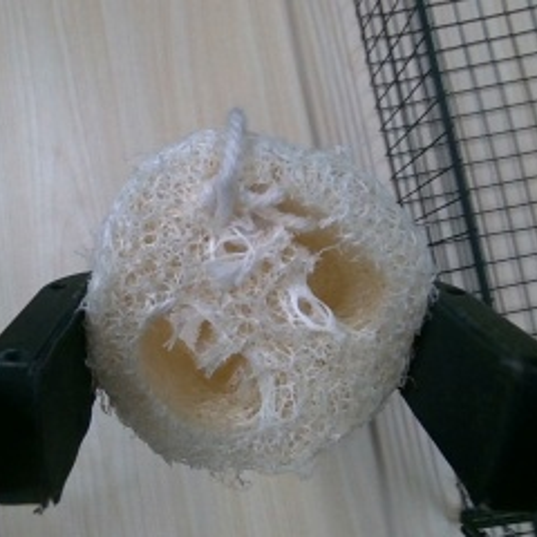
open gripper how much for the pale loofah sponge, in metres? Leave out the unit. 0.050
Estimate the camera's range to the pale loofah sponge. In metres, please. Leave out the unit. 0.070
